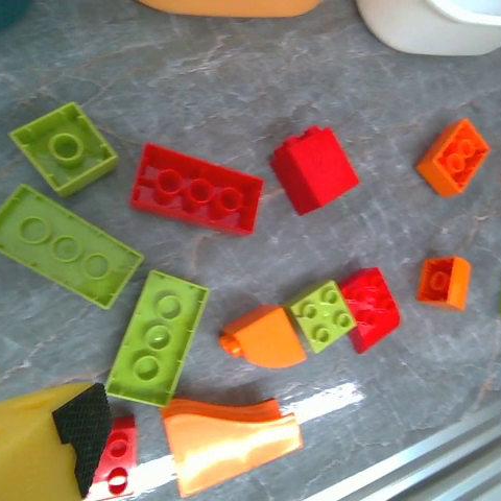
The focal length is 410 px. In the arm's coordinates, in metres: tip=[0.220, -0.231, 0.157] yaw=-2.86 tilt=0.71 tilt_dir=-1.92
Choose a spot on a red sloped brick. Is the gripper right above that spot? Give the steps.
Red sloped brick: at (371, 308)
Spot straight below the gripper: (195, 342)
Gap right in the picture ≈ 0.106 m
Gap up in the picture ≈ 0.015 m
Picture right, in the arm's axes = (cos(yaw), sin(yaw)) = (cos(-2.86), sin(-2.86)) = (-0.961, -0.278)
Picture up, in the arm's axes = (-sin(yaw), cos(yaw)) = (0.278, -0.961)
Move = gap right × picture right + gap up × picture up = 0.106 × (-0.961, -0.278) + 0.015 × (0.278, -0.961) = (-0.098, -0.044) m
Goal = tip + move = (0.220, -0.231) + (-0.098, -0.044) = (0.122, -0.275) m
Length of the move = √((-0.098)² + (-0.044)²) = 0.107 m
Lined up (within 0.02 m)? 0.107 ≥ 0.02, so no
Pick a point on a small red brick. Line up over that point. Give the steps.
Small red brick: at (115, 459)
Spot straight below the gripper: (195, 342)
Gap right in the picture ≈ -0.038 m
Gap up in the picture ≈ -0.051 m
Picture right, in the arm's axes = (cos(yaw), sin(yaw)) = (cos(-2.86), sin(-2.86)) = (-0.961, -0.278)
Picture up, in the arm's axes = (-sin(yaw), cos(yaw)) = (0.278, -0.961)
Move = gap right × picture right + gap up × picture up = -0.038 × (-0.961, -0.278) + (-0.051) × (0.278, -0.961) = (0.022, 0.060) m
Goal = tip + move = (0.220, -0.231) + (0.022, 0.060) = (0.242, -0.171) m
Length of the move = √(0.022² + 0.060²) = 0.064 m
Lined up before moving (within 0.02 m)? 0.064 ≥ 0.02, so no
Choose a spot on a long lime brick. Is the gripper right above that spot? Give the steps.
Long lime brick: at (60, 245)
Spot straight below the gripper: (195, 342)
Gap right in the picture ≈ -0.064 m
Gap up in the picture ≈ 0.050 m
Picture right, in the arm's axes = (cos(yaw), sin(yaw)) = (cos(-2.86), sin(-2.86)) = (-0.961, -0.278)
Picture up, in the arm's axes = (-sin(yaw), cos(yaw)) = (0.278, -0.961)
Move = gap right × picture right + gap up × picture up = -0.064 × (-0.961, -0.278) + 0.050 × (0.278, -0.961) = (0.075, -0.030) m
Goal = tip + move = (0.220, -0.231) + (0.075, -0.030) = (0.295, -0.261) m
Length of the move = √(0.075² + (-0.030)²) = 0.081 m
Lined up (within 0.02 m)? 0.081 ≥ 0.02, so no
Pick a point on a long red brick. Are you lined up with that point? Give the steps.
Long red brick: at (196, 190)
Spot straight below the gripper: (195, 342)
Gap right in the picture ≈ 0.000 m
Gap up in the picture ≈ 0.081 m
Picture right, in the arm's axes = (cos(yaw), sin(yaw)) = (cos(-2.86), sin(-2.86)) = (-0.961, -0.278)
Picture up, in the arm's axes = (-sin(yaw), cos(yaw)) = (0.278, -0.961)
Move = gap right × picture right + gap up × picture up = 0.000 × (-0.961, -0.278) + 0.081 × (0.278, -0.961) = (0.023, -0.078) m
Goal = tip + move = (0.220, -0.231) + (0.023, -0.078) = (0.243, -0.309) m
Length of the move = √(0.023² + (-0.078)²) = 0.081 m
Lined up (within 0.02 m)? 0.081 ≥ 0.02, so no
